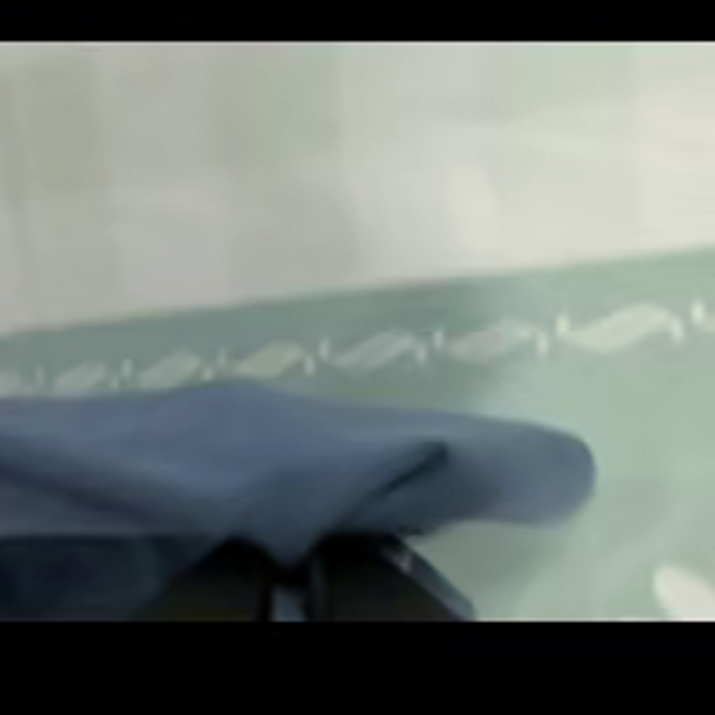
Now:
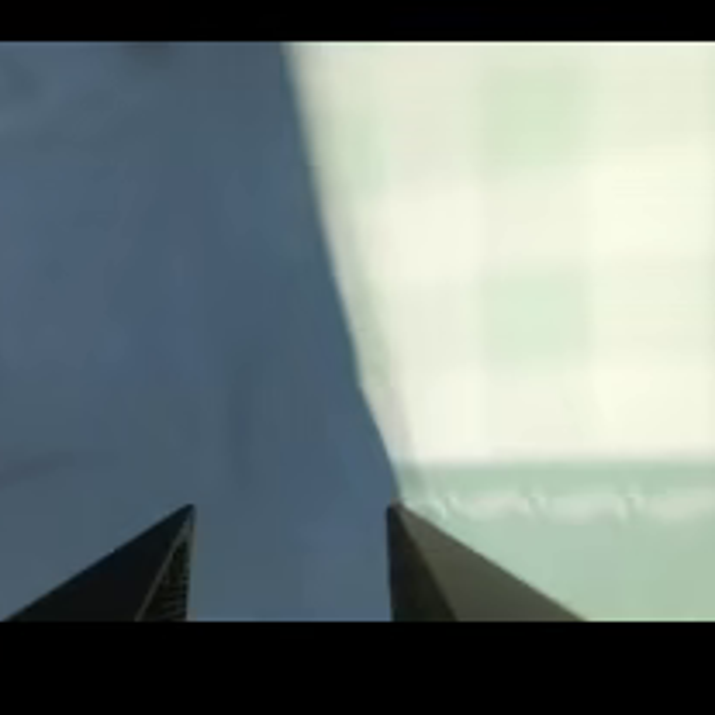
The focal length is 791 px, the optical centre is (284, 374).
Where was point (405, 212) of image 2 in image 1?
out of view
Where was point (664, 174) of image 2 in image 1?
out of view
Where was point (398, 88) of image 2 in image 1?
out of view
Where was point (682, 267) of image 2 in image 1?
out of view
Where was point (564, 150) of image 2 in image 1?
out of view
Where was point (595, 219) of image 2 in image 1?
out of view
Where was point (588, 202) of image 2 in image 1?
out of view
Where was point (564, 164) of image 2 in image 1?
out of view
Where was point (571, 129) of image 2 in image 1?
out of view
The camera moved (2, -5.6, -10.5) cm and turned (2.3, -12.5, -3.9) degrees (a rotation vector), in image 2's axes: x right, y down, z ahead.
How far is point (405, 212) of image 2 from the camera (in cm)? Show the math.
Match in image 1: out of view, so can't triangulate
Estimated depth ≈ 33.5 cm
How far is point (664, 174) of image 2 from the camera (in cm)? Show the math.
Match in image 1: out of view, so can't triangulate
Estimated depth ≈ 28.5 cm
